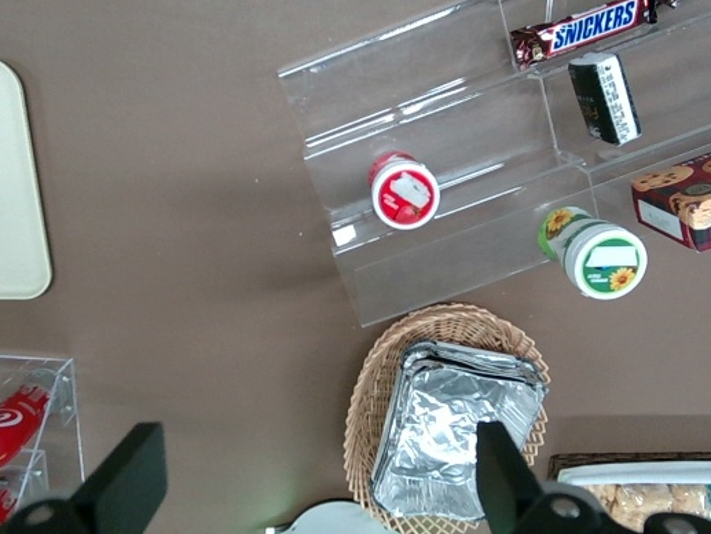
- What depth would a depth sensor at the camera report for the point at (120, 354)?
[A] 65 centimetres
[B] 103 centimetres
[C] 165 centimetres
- [A] 65 centimetres
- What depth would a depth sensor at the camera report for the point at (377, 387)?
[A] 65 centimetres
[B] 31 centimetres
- [A] 65 centimetres
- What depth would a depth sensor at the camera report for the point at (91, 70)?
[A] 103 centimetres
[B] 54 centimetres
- [B] 54 centimetres
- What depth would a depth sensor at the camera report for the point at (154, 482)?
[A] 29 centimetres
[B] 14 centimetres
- [B] 14 centimetres
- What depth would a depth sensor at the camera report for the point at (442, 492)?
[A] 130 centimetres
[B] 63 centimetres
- [B] 63 centimetres
